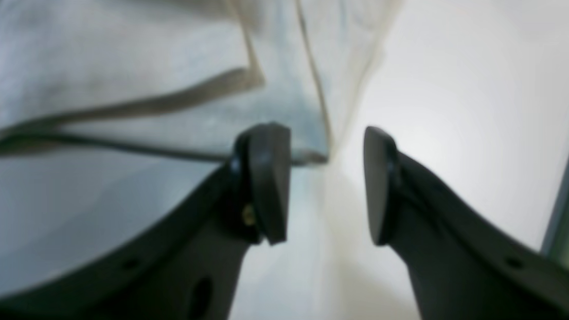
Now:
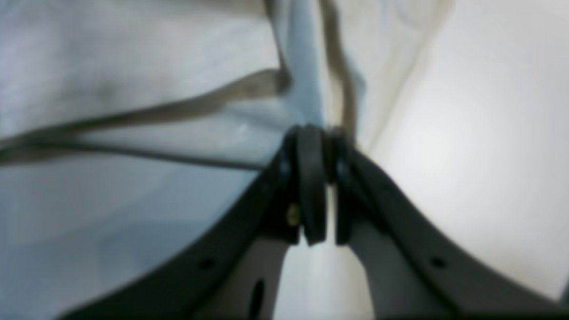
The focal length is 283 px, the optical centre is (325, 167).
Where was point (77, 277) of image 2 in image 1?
hidden
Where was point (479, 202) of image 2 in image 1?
hidden
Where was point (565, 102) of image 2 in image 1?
[509, 115]
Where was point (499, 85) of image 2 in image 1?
[452, 102]
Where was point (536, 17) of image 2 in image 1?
[477, 47]
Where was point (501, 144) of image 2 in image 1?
[458, 152]
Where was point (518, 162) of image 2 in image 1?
[474, 167]
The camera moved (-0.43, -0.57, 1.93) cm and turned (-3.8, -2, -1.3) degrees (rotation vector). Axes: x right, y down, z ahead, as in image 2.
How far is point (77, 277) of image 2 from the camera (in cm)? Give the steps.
Match in image 1: hidden, so can't triangulate
Depth: about 12.5 cm
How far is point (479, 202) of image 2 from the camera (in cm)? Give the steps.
Match in image 1: hidden, so can't triangulate
Depth: about 14.2 cm
